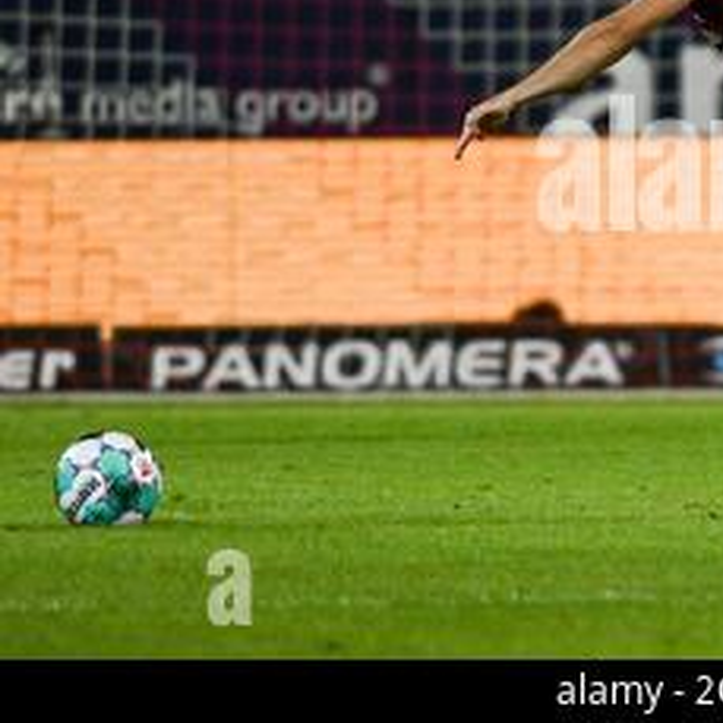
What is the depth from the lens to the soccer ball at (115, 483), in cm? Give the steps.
Opposite edges: (52, 481), (164, 481)
Actual size across the line of sight: about 31.8 cm
Size in pixels = 164 - 52 = 112 px
Focal length: about 3320 px
Depth = focal length * actual size / size in pixels = 3320 * 31.8 / 112 = 942.6 cm
